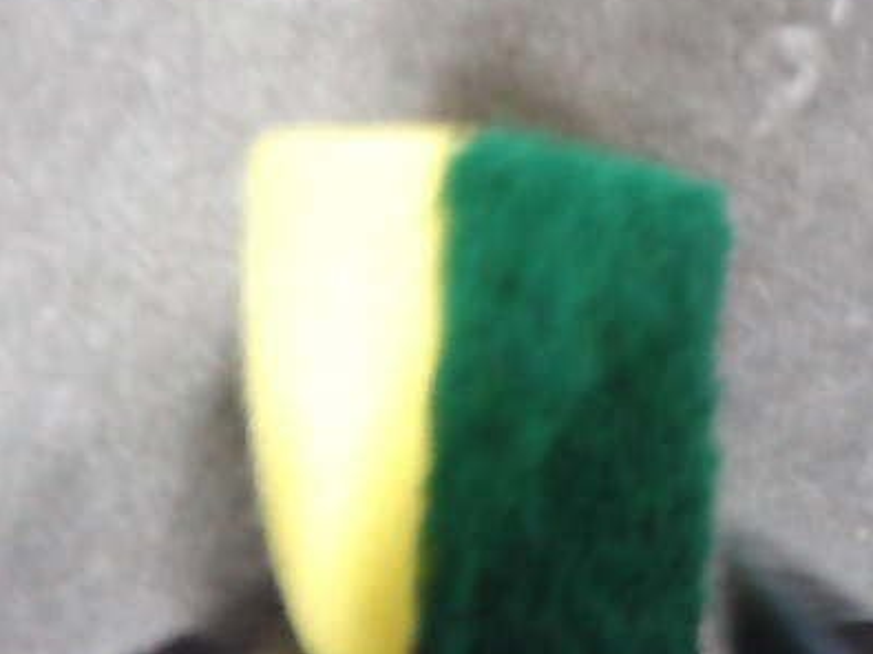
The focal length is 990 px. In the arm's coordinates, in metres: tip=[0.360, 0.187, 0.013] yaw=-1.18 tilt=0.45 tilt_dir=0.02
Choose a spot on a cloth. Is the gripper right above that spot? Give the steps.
Cloth: pixel (480, 487)
Going straight down, the gripper lands at: (542, 545)
Error right in the image ≈ -0.013 m
Error up in the image ≈ 0.011 m
Image right, in the arm's axes = (cos(yaw), sin(yaw)) = (cos(-1.18), sin(-1.18)) = (0.381, -0.925)
Image up, in the arm's axes = (-sin(yaw), cos(yaw)) = (0.925, 0.381)
Move = error right × image right + error up × image up = -0.013 × (0.381, -0.925) + 0.011 × (0.925, 0.381) = (0.005, 0.016) m
New position = tip + move = (0.360, 0.187) + (0.005, 0.016) = (0.365, 0.203) m
Distance to move = √(0.005² + 0.016²) = 0.017 m
Lined up (within 0.02 m)? 0.017 < 0.02, so yes
